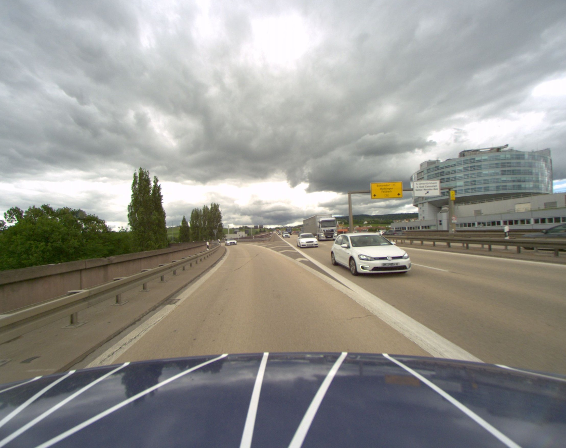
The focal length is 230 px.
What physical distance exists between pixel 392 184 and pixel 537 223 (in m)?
55.8

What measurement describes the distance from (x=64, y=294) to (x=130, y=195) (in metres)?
41.1

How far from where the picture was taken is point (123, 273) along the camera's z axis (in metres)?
7.05

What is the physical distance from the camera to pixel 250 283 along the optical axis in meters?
8.15

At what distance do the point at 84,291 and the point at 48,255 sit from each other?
33.5m

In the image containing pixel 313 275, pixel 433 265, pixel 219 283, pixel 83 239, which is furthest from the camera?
pixel 83 239

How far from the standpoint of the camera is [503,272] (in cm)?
793

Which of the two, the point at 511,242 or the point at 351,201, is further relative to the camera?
the point at 351,201

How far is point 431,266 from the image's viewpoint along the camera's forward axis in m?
9.78

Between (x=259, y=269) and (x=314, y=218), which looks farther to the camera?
(x=314, y=218)

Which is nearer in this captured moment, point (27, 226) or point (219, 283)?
point (219, 283)

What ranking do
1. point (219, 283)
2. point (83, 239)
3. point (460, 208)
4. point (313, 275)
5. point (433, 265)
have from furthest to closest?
point (460, 208) → point (83, 239) → point (433, 265) → point (313, 275) → point (219, 283)

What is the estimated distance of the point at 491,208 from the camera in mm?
74934

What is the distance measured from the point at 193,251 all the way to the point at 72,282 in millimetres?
11472

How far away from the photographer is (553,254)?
10624mm

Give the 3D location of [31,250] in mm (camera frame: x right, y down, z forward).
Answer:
(-32101, 3315, 27197)

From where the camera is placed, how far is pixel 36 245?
2694cm

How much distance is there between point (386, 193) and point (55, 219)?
156 feet

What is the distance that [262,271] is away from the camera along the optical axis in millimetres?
10699

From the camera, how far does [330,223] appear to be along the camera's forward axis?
120 ft

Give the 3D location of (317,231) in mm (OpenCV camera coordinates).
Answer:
(5102, 1144, 35220)

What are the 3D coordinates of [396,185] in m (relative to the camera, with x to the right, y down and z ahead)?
(16.52, -5.52, 35.69)

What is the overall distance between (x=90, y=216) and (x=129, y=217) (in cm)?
770
